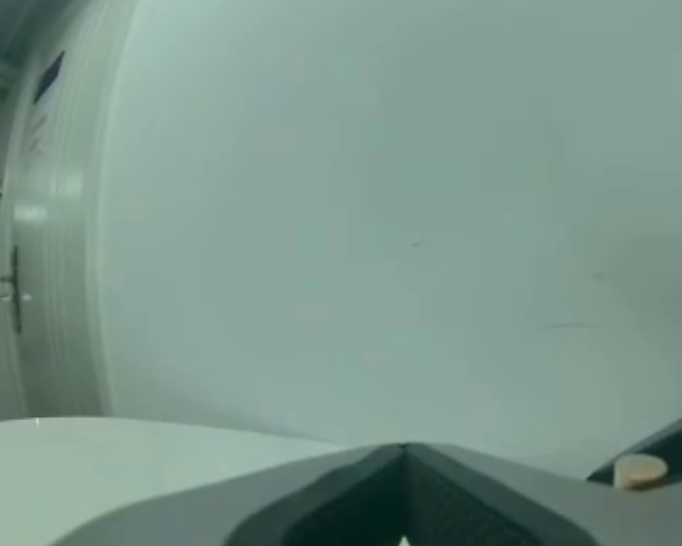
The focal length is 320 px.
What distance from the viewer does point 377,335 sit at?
1.084 feet

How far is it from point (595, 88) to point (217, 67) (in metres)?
0.44

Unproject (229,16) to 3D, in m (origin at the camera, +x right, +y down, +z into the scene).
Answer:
(-0.164, -0.351, 0.381)

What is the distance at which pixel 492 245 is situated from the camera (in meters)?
0.27

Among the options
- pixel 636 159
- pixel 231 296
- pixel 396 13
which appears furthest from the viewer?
pixel 231 296

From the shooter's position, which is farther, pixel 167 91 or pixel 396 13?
pixel 167 91

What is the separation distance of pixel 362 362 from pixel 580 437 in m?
0.25

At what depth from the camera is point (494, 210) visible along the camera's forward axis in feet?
0.88

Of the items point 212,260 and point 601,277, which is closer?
point 601,277

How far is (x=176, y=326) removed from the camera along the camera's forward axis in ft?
1.52

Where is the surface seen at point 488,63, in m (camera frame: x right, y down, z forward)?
(0.131, -0.202, 0.255)

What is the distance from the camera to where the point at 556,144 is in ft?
0.78

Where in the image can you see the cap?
(638, 472)

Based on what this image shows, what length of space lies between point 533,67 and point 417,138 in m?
0.13

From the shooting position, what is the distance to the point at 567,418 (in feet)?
0.83

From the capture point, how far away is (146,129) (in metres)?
0.46

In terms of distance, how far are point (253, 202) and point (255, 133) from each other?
0.08 meters

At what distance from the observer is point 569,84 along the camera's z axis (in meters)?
0.23
